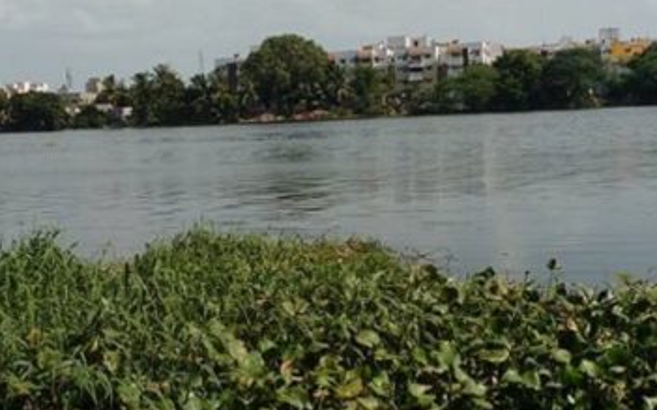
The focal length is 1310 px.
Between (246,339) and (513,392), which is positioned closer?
(513,392)

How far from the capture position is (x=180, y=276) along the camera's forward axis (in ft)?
31.9

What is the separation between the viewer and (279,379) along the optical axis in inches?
255

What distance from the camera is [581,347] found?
22.5ft

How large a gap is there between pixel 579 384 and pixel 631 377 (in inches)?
11.4

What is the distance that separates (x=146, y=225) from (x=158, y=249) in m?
11.3

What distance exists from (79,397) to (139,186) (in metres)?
30.1

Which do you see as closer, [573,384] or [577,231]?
[573,384]

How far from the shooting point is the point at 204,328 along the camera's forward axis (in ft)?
25.3

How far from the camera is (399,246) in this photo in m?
19.1

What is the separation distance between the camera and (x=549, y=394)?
21.3ft

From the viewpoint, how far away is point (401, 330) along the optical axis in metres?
7.25

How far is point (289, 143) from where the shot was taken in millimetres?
65388

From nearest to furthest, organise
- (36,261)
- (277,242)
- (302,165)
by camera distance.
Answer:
(36,261) < (277,242) < (302,165)

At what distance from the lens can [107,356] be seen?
671 centimetres

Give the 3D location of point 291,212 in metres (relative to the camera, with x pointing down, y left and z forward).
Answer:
(0.15, 0.73, 25.43)

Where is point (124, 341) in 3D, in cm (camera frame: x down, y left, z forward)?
(76, 114, 723)

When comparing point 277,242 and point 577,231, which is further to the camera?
point 577,231

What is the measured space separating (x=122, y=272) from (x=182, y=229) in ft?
40.2

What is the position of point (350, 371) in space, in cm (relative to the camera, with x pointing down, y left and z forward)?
(85, -11, 661)

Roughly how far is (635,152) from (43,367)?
37.8 m

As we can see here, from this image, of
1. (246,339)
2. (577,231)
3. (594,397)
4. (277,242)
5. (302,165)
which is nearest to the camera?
(594,397)

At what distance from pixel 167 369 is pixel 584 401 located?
2.18 metres
